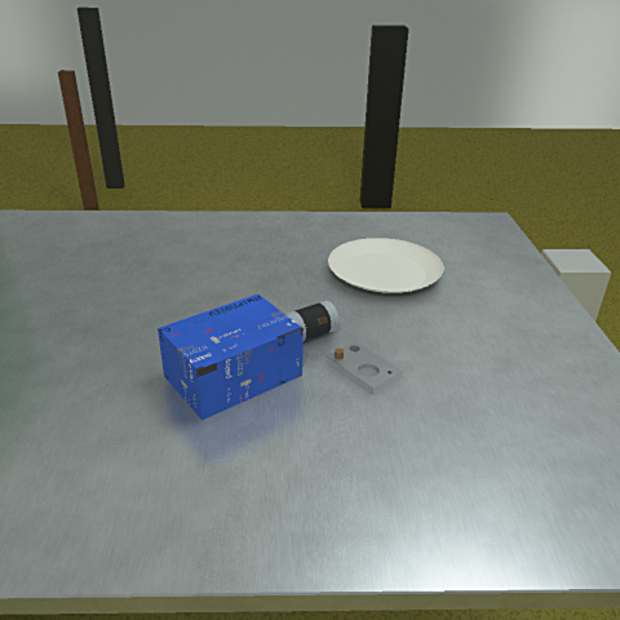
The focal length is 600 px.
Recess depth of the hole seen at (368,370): 0.3 in
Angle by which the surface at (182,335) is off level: 0 degrees
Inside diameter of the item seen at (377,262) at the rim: 8.3 in
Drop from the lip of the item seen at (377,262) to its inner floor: 0.7 in
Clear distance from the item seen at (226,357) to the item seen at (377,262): 8.2 in
